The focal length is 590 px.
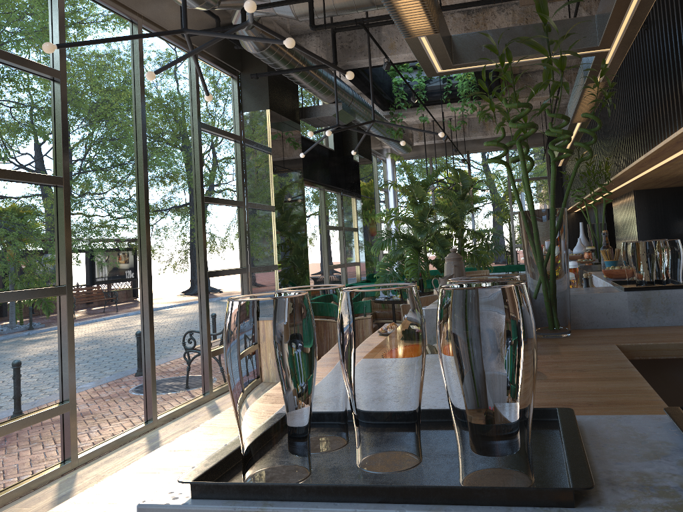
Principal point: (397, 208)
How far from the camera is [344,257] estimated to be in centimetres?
1113

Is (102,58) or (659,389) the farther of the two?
(102,58)

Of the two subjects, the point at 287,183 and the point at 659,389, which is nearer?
the point at 659,389

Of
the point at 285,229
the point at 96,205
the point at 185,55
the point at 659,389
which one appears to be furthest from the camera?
the point at 285,229

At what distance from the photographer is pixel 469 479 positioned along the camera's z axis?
60cm

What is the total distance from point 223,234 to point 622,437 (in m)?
6.53

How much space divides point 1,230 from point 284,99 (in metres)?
4.35

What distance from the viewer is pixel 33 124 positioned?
14.1ft

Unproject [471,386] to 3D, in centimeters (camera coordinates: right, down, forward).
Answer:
(7, 18, 58)

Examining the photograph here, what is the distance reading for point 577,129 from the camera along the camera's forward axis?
481 centimetres

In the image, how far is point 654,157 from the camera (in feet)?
15.2

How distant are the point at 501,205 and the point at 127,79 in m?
10.8

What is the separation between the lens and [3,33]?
410cm

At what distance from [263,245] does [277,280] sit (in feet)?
1.53

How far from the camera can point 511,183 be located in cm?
251

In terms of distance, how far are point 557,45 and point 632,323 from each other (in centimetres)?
123

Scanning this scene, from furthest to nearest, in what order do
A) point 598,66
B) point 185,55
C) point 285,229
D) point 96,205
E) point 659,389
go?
point 285,229
point 96,205
point 185,55
point 598,66
point 659,389

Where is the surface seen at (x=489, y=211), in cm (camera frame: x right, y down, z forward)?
(231, 6, 1488)

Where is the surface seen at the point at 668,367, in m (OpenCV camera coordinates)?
(1.13, 0.66, 2.48)

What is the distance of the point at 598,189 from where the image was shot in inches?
300

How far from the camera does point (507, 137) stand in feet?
48.5

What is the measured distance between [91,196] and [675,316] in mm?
4363

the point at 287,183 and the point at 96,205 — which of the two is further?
the point at 287,183
